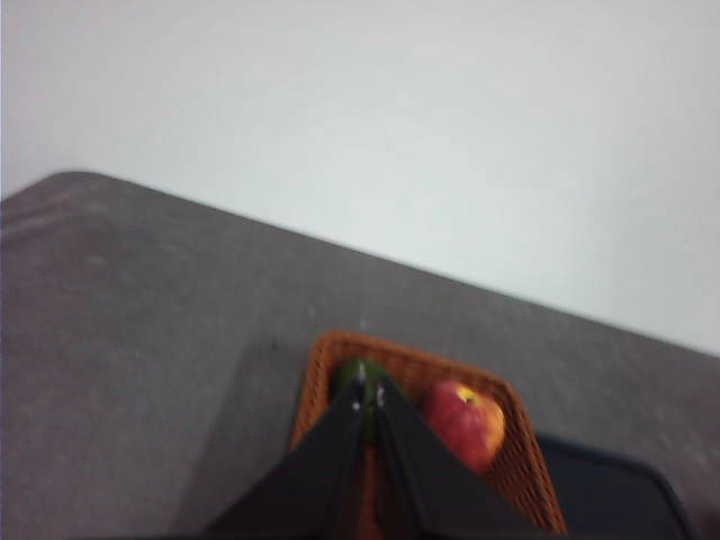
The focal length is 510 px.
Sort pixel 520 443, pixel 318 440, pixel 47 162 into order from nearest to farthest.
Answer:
pixel 318 440 → pixel 520 443 → pixel 47 162

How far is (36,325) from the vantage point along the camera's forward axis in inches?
17.47

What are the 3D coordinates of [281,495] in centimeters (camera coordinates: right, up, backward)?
(-1.4, -3.4, -7.7)

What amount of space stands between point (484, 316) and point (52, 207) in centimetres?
57.0

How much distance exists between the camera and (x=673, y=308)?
0.83 meters

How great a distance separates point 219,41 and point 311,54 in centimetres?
11.5

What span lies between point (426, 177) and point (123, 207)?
409mm

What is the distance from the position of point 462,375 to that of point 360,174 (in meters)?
0.36

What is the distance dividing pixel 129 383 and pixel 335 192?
1.327ft

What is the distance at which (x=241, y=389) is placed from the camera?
1.498 feet

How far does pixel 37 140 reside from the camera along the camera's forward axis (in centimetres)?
70.9

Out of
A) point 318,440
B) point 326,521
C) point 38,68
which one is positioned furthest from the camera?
point 38,68

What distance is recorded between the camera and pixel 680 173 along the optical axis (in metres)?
0.72

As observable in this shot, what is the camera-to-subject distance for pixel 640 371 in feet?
2.41

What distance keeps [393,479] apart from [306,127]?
65.9 cm

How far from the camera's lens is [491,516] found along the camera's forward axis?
72mm

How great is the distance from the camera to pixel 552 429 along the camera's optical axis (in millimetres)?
553

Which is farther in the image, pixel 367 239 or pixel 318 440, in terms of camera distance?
pixel 367 239

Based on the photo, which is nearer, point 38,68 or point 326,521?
point 326,521

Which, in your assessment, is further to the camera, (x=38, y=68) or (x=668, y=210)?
(x=668, y=210)

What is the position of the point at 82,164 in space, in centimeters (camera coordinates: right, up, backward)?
(-41.1, 14.7, -72.4)

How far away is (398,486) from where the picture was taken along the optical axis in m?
0.08

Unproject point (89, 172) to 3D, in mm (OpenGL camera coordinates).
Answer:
(-401, 136, -723)
